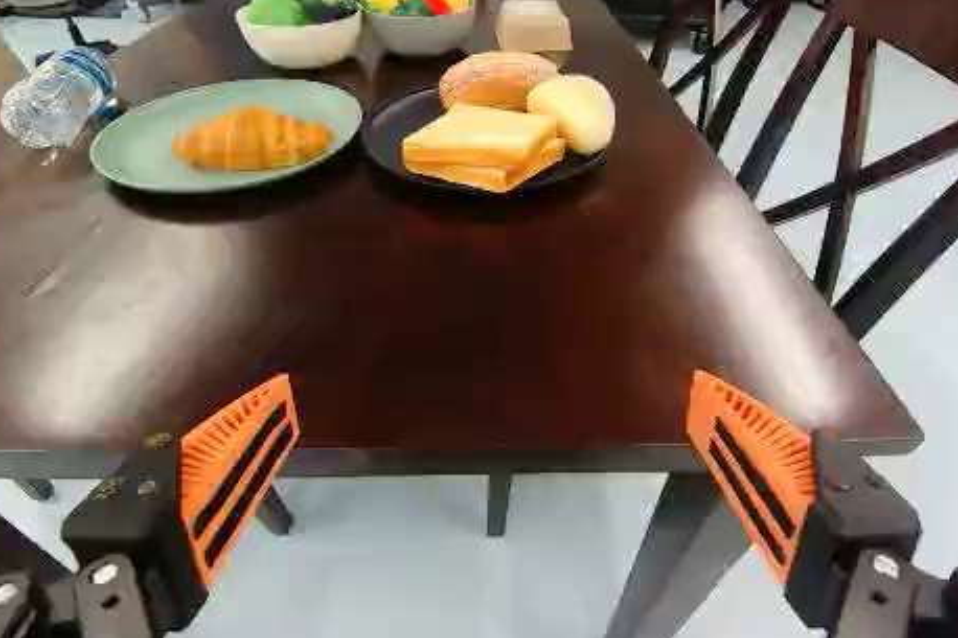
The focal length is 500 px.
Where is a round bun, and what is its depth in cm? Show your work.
Pixel: (582, 107)
Opposite edges: (559, 128), (601, 84)
Size in the image = √((601 − 559)² + (128 − 84)²) = 61 px
Real size ≈ 6.1 cm
Distance from the camera = focal length × real size / size in the image = 500 × 6.1 / 61 = 50.0 cm
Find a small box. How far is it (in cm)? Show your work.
Pixel: (530, 24)
Opposite edges: (499, 17), (570, 35)
Size in the image = √((570 − 499)² + (35 − 17)²) = 73 px
Real size ≈ 9.8 cm
Distance from the camera = focal length × real size / size in the image = 500 × 9.8 / 73 = 67.1 cm
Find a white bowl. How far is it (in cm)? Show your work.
Pixel: (321, 44)
Opposite edges: (247, 39), (356, 39)
Size in the image = 356 − 247 = 109 px
Real size ≈ 13.6 cm
Distance from the camera = focal length × real size / size in the image = 500 × 13.6 / 109 = 62.4 cm
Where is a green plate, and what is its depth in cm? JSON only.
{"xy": [130, 153], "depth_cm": 47.4}
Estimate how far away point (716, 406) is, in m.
0.16
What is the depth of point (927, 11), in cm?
50.4
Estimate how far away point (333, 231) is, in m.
0.41
